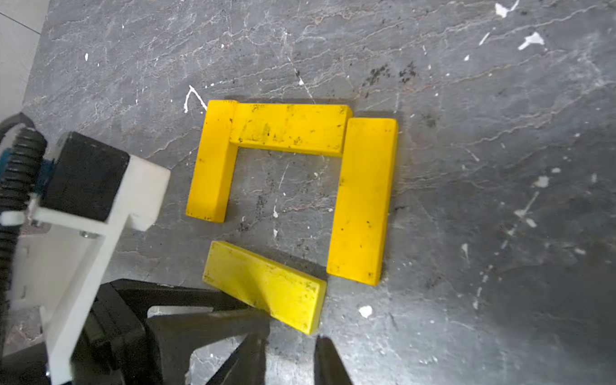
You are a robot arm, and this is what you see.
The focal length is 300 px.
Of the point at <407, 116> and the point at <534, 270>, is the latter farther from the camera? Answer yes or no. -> No.
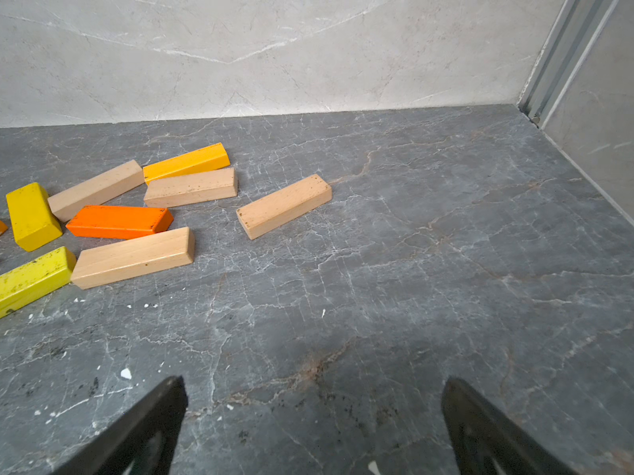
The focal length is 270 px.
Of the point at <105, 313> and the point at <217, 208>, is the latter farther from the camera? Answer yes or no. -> Yes.
